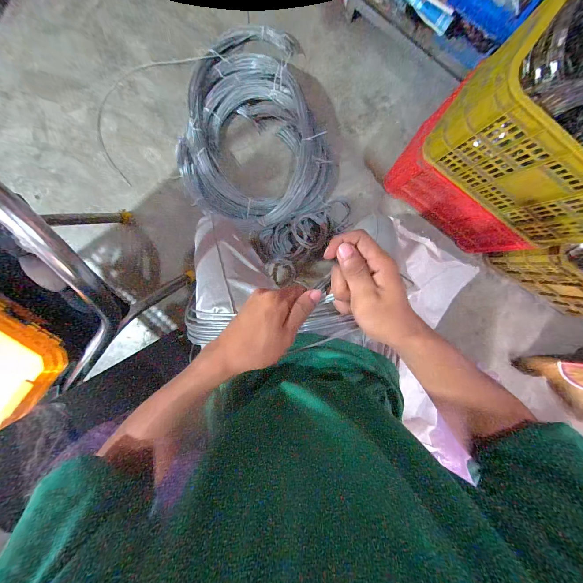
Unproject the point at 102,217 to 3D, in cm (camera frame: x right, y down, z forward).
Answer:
(-75.6, -29.5, 104.3)

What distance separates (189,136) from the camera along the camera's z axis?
3.218 feet

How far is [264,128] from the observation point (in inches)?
42.42

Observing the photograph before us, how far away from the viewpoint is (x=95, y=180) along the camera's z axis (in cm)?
110.3

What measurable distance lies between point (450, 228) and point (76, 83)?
1.571 metres

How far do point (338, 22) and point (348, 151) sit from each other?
18.51 inches

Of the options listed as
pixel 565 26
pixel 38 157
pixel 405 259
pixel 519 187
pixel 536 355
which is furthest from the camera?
pixel 536 355

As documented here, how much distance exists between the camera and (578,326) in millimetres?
1141

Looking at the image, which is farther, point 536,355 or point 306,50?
point 536,355

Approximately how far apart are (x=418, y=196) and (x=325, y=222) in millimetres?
397

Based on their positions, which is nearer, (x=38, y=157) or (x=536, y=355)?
(x=38, y=157)

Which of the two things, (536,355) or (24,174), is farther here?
(536,355)

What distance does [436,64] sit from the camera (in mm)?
1040

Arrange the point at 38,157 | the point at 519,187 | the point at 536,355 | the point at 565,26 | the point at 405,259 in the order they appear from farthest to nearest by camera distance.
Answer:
the point at 536,355 > the point at 38,157 > the point at 405,259 > the point at 519,187 > the point at 565,26

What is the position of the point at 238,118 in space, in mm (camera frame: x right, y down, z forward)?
(-210, -687, 1039)

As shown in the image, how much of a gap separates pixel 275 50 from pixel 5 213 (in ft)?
3.725

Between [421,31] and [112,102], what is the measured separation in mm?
1200

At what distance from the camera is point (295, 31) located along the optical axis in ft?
3.342

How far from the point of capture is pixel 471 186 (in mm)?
786

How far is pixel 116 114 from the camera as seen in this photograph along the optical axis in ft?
3.377

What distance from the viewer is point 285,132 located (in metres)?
1.059

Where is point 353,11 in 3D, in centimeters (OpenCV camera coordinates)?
(23.6, -106.6, 99.5)

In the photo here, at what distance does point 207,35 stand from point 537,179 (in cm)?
127.5
